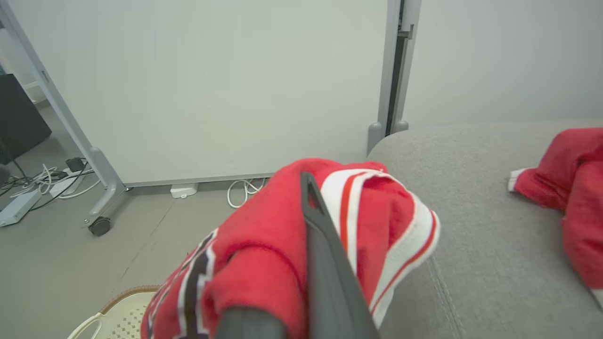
> The point at 45,108 — depth?
(a) 51.0 in
(b) 84.5 in
(b) 84.5 in
> The point at 550,141 — depth?
(a) 7.6 in
(b) 4.5 in
(c) 12.9 in
(c) 12.9 in
> The point at 395,156 — depth?
(a) 15.1 in
(b) 9.1 in
(a) 15.1 in
> The point at 424,52 — depth?
(a) 23.1 in
(b) 76.1 in
(c) 42.0 in
(d) 12.8 in
(a) 23.1 in
